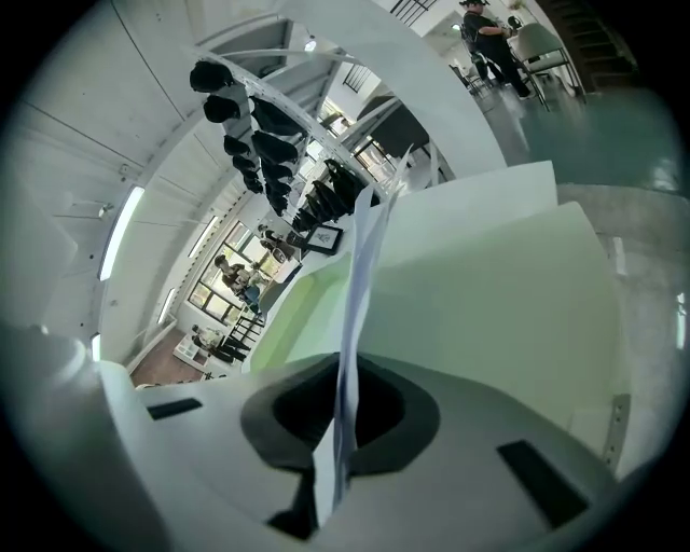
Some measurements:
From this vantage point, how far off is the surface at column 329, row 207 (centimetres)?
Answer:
It's roughly 80.6 centimetres from the lens.
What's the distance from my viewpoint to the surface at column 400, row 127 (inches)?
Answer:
Its depth is about 31.0 inches.
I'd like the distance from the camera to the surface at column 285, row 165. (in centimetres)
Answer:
87.3 centimetres, roughly.
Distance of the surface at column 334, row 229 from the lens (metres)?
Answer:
That's 0.594 metres.
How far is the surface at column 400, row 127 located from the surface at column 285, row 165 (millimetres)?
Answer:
768 millimetres or so.
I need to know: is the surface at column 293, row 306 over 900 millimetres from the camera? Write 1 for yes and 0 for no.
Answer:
0
